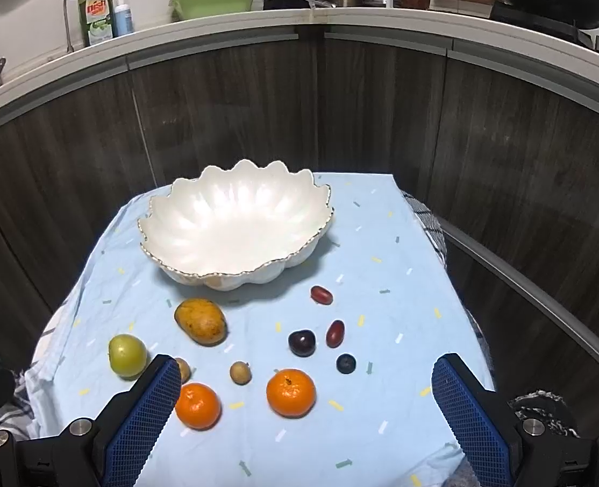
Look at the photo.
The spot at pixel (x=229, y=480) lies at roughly 235 millimetres from the camera.
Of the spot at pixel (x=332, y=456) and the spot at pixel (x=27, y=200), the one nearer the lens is the spot at pixel (x=332, y=456).
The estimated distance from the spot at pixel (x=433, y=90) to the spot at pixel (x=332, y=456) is 557 millimetres.
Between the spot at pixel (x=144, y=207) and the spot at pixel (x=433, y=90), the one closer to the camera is the spot at pixel (x=433, y=90).
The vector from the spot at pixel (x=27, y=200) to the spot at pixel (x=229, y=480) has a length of 667 millimetres.
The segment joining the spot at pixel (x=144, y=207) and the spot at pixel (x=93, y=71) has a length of 302 millimetres.
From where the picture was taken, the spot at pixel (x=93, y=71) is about 487 millimetres away.
